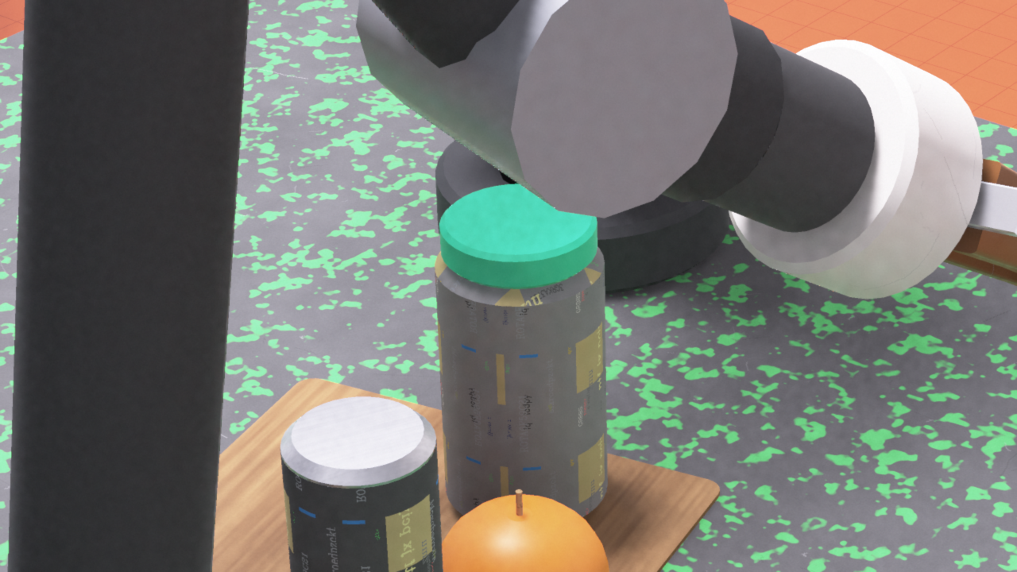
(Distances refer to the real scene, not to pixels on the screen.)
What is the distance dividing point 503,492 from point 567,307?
8.6cm

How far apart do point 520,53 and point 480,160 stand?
62.9cm

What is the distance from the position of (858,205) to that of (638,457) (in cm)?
36.8

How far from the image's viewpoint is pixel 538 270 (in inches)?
42.18

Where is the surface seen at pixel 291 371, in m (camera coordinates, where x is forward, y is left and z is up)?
(1.253, 0.096, -0.038)

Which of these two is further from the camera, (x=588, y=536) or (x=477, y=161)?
(x=477, y=161)

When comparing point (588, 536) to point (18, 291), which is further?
point (588, 536)

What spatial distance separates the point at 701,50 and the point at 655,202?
0.558 m

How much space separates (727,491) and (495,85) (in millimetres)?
466

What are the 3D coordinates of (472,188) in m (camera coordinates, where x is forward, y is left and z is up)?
(1.322, 0.017, 0.046)

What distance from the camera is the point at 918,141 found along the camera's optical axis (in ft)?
2.712

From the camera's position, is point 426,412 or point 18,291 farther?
point 426,412

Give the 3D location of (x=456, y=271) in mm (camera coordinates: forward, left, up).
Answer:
(1084, 20, 6)

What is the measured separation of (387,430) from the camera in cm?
95.9

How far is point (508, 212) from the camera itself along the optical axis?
1098 mm

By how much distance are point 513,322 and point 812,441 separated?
6.96 inches

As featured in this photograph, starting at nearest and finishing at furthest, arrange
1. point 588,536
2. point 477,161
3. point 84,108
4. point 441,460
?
point 84,108 < point 588,536 < point 441,460 < point 477,161

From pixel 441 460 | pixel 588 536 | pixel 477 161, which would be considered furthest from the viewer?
pixel 477 161

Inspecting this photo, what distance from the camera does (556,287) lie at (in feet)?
3.542

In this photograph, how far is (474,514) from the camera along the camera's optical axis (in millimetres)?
1050

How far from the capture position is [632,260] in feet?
4.242

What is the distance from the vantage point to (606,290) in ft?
4.259

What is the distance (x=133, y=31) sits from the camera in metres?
0.677
